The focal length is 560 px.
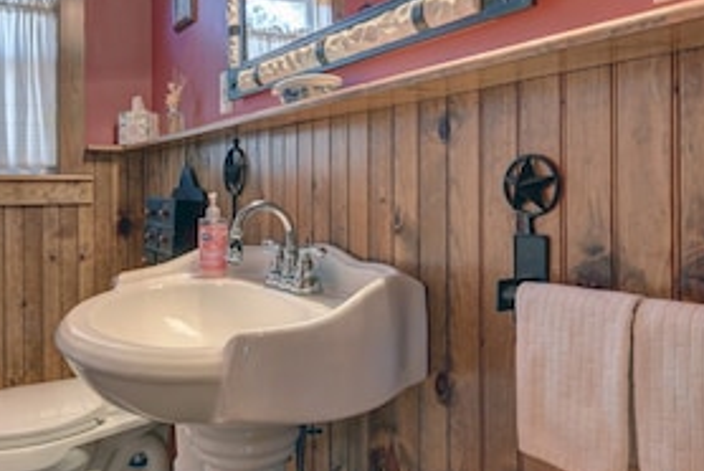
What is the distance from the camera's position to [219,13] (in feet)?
5.30

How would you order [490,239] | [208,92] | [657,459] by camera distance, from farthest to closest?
[208,92] > [490,239] > [657,459]

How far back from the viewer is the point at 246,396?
757 mm

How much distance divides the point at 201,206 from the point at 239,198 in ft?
0.74

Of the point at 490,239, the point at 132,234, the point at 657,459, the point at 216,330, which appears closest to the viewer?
the point at 657,459

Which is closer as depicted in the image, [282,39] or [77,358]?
[77,358]

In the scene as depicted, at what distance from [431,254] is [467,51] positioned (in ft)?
1.09

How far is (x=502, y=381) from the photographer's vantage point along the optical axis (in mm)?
886

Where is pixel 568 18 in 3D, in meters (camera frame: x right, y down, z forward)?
(0.27, -0.30, 0.81)

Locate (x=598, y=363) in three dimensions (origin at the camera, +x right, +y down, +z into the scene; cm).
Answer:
(26, 14, 70)

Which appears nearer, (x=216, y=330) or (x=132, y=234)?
(x=216, y=330)

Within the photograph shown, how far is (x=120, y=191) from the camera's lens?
2.02 meters

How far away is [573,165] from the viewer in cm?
79

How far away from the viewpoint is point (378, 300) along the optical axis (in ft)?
2.87

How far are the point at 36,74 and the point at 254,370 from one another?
162 cm

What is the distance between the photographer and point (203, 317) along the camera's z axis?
1.18 m

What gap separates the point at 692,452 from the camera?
2.11 ft

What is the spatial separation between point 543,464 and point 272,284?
21.2 inches

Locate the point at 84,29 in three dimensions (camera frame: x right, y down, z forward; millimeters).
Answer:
(-1007, -772, 1884)

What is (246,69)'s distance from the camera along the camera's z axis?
4.81ft

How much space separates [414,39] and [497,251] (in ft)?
1.32

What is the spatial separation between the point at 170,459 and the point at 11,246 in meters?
0.89
